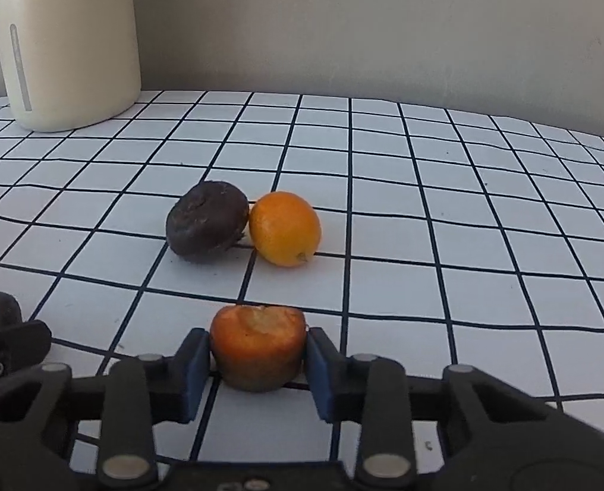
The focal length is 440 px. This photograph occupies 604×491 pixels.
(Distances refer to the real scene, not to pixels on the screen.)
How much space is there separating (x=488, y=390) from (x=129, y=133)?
0.34 m

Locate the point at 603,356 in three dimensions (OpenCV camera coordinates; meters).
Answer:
(0.147, 0.054, 0.173)

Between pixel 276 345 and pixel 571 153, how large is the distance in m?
0.35

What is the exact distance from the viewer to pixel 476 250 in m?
0.23

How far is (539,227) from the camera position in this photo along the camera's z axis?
0.836 feet

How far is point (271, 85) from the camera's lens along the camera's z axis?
443 mm

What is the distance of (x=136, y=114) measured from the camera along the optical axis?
0.37m

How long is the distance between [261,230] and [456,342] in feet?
0.33

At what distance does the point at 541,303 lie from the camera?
0.20 m

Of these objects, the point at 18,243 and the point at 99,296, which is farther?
the point at 18,243

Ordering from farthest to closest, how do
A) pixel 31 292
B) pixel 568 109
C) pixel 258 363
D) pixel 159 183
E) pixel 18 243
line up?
1. pixel 568 109
2. pixel 159 183
3. pixel 18 243
4. pixel 31 292
5. pixel 258 363

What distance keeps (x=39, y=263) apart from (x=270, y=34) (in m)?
0.32

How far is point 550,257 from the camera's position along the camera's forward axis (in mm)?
231

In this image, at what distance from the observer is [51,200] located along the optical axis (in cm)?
25.7

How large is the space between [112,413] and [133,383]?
0.01m

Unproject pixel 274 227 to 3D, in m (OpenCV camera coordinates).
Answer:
(-0.012, -0.008, 0.200)

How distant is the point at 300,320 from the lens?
161 millimetres

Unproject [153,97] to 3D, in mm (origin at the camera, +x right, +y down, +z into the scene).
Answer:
(-146, -147, 405)

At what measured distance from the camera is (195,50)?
0.43 metres

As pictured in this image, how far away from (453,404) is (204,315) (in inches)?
5.20

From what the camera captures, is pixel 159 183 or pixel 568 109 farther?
pixel 568 109

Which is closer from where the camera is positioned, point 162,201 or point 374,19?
point 162,201

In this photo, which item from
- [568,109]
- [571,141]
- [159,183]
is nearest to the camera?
[159,183]
